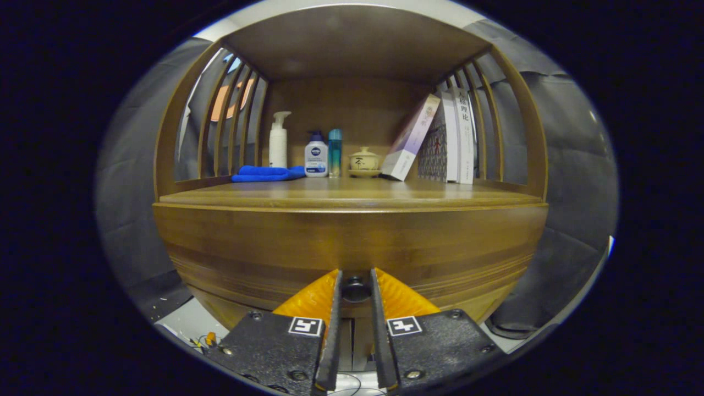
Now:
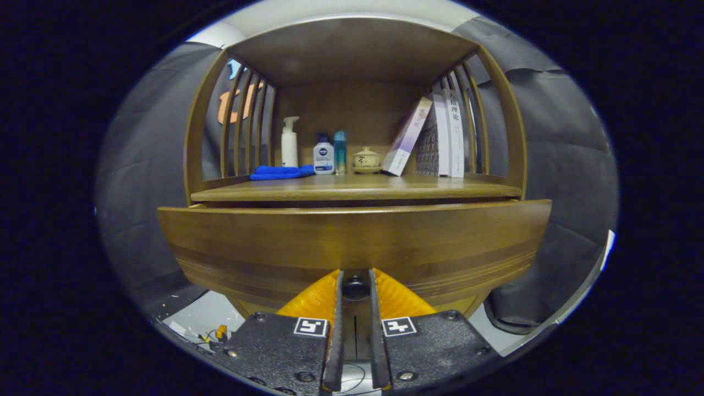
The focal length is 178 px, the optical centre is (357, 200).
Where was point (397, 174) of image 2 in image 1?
[400, 178]
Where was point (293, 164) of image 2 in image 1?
[282, 164]
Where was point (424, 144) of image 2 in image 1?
[428, 146]
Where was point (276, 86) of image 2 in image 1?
[268, 79]
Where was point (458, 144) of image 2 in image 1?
[468, 148]
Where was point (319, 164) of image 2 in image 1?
[310, 165]
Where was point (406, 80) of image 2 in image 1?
[410, 77]
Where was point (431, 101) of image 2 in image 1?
[439, 99]
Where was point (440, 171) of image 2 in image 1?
[448, 177]
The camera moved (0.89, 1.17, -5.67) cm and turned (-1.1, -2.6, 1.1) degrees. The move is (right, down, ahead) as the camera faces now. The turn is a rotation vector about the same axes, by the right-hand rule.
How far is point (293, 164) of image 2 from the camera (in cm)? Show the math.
In image 1: (282, 164)
Lens distortion: too large to triangulate
Estimated depth ≈ 45.9 cm
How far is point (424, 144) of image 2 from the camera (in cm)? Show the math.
In image 1: (428, 146)
Lens distortion: too large to triangulate
Estimated depth ≈ 45.4 cm
